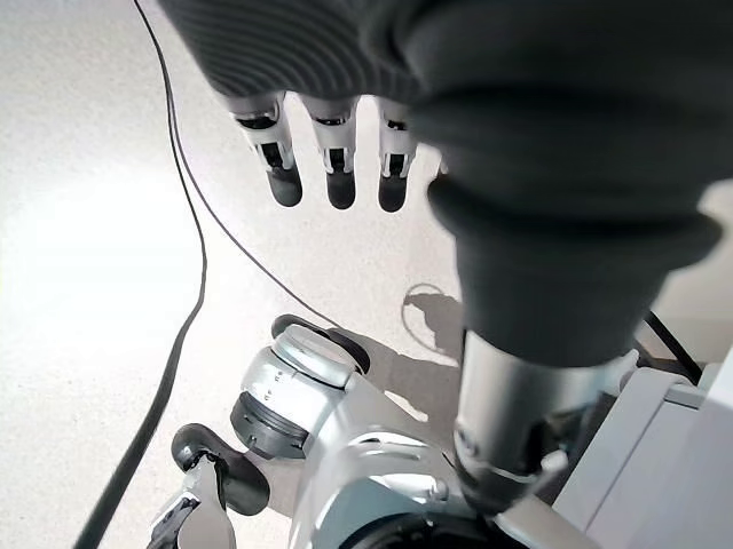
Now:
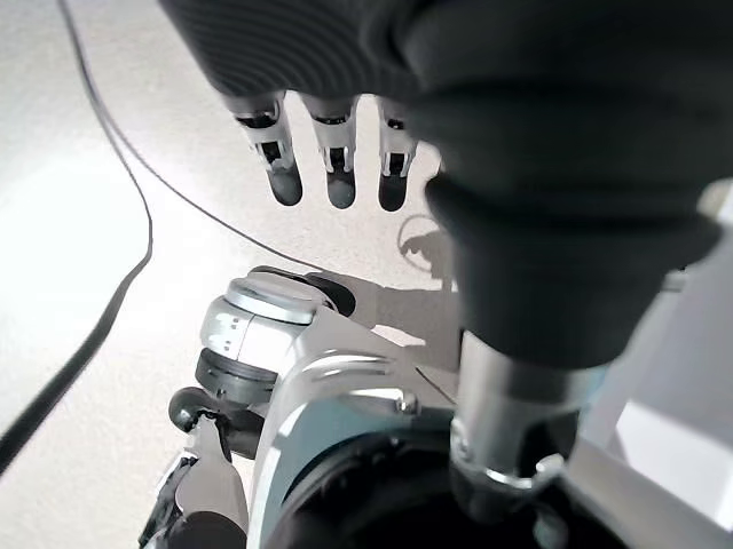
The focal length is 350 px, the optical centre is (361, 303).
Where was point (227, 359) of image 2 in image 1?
[263, 407]
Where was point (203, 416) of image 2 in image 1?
[204, 457]
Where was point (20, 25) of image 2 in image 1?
[131, 80]
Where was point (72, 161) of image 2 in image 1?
[145, 196]
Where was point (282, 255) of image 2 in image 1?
[309, 308]
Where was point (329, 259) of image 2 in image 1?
[352, 317]
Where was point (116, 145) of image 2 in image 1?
[187, 189]
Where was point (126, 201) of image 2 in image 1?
[183, 237]
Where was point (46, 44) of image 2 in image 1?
[150, 98]
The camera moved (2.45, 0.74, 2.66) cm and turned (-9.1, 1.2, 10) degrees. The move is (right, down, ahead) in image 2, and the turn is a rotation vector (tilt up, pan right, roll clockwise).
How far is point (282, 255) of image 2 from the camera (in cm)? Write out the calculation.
Match in image 1: (309, 308)
Lens distortion: small
Without the rotation = (309, 308) rotated by (9.1, -1.2, -10) degrees = (298, 262)
Disparity in x = 298 − 282 = 16 px
Pixels from centre = 298 − 361 = -63 px
Depth = (focal length × move right − pixels from centre × move ahead) ÷ disparity = (350 × 2.45 − (-63) × 2.66) ÷ 16 = (857.5 − (-167.58)) ÷ 16 = 1025.08 ÷ 16 = 64.1 cm
